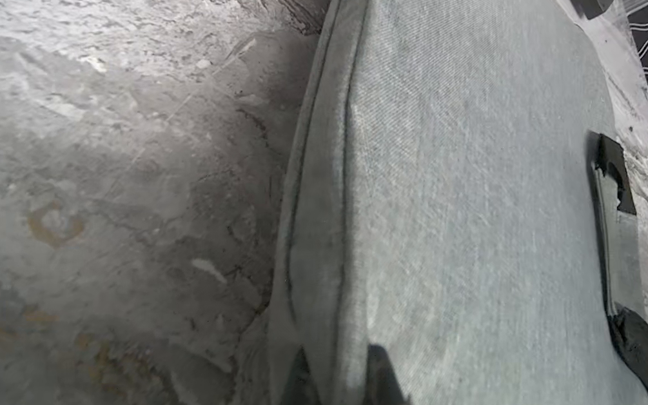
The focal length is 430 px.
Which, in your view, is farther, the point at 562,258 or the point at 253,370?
the point at 562,258

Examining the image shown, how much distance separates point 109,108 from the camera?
0.510 ft

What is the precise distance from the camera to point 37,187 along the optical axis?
13.9 cm

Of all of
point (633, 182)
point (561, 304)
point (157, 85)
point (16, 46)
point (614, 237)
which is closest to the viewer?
point (16, 46)

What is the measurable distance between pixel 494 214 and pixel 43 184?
0.159 metres

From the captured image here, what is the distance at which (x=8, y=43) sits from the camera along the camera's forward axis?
0.141 metres

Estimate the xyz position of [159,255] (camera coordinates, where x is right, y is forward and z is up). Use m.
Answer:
(-0.056, 0.156, -0.016)

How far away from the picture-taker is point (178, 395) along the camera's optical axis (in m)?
0.152

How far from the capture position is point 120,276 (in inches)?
5.84

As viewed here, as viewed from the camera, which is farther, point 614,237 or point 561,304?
point 614,237

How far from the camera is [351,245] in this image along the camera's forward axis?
99mm

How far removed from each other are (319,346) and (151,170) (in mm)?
100

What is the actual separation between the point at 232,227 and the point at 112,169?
4.6 centimetres

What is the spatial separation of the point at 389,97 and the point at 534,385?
114 millimetres

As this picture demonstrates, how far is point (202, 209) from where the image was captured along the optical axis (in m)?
0.167

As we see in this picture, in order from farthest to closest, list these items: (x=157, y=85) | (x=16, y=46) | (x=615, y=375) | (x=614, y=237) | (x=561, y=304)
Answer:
(x=614, y=237)
(x=615, y=375)
(x=561, y=304)
(x=157, y=85)
(x=16, y=46)

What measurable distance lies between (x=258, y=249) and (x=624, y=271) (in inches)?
9.80

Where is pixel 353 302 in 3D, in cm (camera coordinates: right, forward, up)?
(0.6, 9.1, -1.8)

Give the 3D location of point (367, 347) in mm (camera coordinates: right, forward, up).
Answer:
(9, 92, -27)

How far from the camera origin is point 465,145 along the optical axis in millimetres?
178

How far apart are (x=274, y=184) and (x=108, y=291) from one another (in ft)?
0.230

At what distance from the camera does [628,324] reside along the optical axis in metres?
0.252

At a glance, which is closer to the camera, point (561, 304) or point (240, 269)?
point (240, 269)
